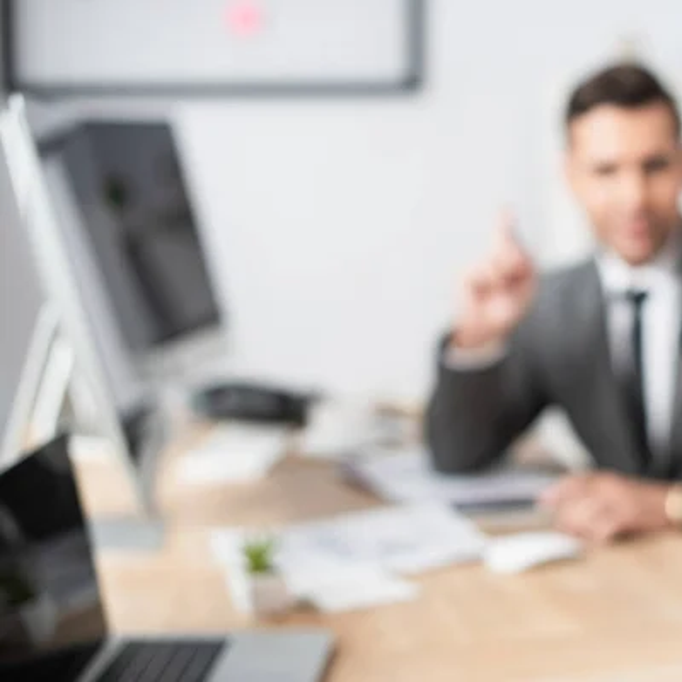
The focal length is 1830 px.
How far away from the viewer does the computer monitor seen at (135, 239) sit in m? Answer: 2.24
